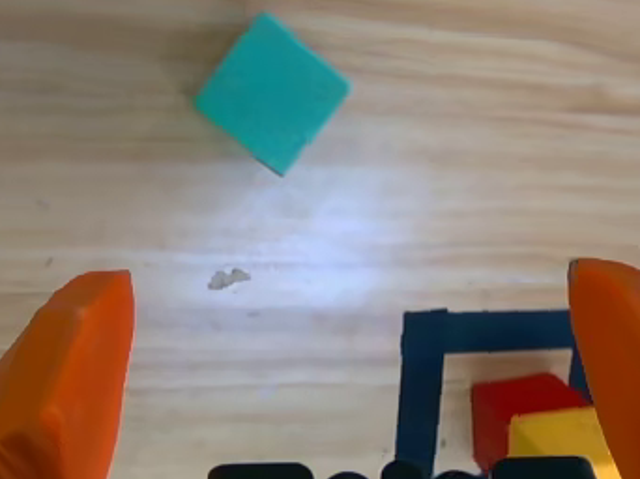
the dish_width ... can't see any dish
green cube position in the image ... (270,92)
